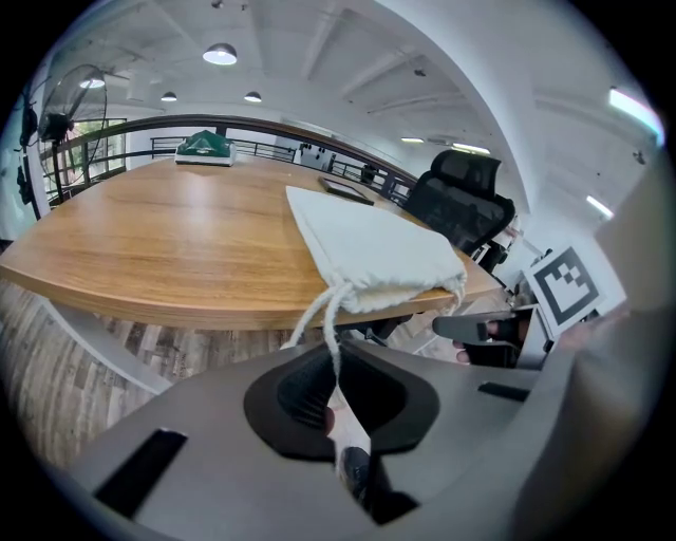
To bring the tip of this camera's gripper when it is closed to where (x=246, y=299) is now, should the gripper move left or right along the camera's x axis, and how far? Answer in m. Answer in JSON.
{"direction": "left", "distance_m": 0.061}

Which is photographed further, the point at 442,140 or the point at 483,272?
the point at 442,140

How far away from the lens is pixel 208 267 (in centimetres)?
9.3

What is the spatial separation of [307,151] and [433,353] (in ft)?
27.162

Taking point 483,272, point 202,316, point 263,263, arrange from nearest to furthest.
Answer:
point 202,316, point 263,263, point 483,272

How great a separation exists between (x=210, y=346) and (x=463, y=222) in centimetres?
123.9

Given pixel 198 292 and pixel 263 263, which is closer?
pixel 198 292

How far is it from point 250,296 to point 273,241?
0.068m

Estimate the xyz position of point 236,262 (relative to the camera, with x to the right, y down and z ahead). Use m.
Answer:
(-0.073, -0.002, 0.107)

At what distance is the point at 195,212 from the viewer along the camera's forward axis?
0.138 meters

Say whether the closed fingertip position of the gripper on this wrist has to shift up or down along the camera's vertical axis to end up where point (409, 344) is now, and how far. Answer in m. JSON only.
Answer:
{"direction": "down", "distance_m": 0.259}

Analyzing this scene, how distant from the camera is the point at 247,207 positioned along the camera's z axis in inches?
7.27

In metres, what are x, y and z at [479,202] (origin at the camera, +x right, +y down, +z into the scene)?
(0.546, -0.240, 0.461)

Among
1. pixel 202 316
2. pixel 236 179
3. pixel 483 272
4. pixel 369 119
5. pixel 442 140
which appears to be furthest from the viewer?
pixel 369 119

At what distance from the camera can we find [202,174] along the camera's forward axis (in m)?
0.248

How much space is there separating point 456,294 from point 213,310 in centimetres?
24.8

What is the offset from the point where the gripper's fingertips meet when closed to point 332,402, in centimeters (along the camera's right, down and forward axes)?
(-2.2, 58.9, 50.5)

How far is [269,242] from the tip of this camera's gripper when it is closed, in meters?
0.106

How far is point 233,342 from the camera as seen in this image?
2.232ft

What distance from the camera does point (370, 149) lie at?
610.0cm

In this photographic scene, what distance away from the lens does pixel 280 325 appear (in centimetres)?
9.9

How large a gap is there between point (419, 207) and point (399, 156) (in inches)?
316.46

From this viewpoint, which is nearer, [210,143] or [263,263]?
[263,263]

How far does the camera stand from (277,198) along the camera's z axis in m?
0.246

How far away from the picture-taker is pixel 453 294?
17.9cm

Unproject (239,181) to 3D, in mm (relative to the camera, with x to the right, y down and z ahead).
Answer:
(-191, -169, 269)

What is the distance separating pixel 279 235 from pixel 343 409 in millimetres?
841
